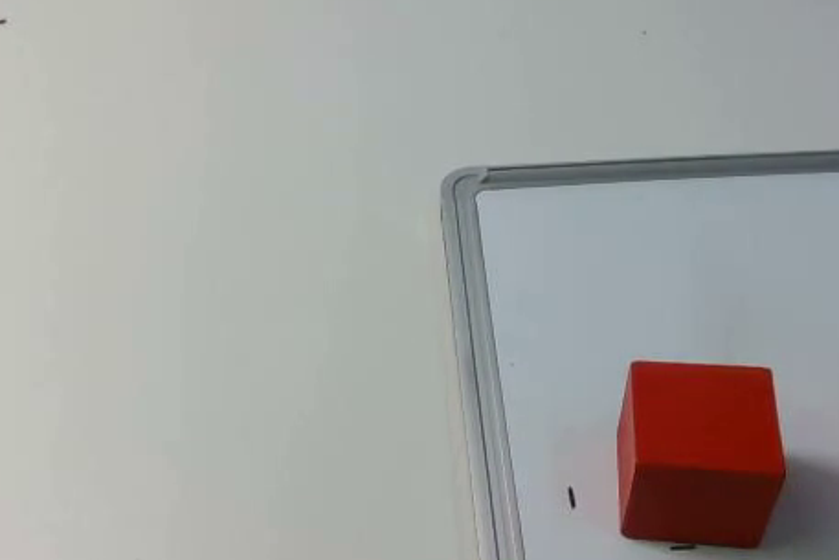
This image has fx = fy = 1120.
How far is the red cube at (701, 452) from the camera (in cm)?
42.0
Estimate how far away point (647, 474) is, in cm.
39.9
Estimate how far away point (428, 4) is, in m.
0.703
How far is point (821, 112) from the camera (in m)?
0.605
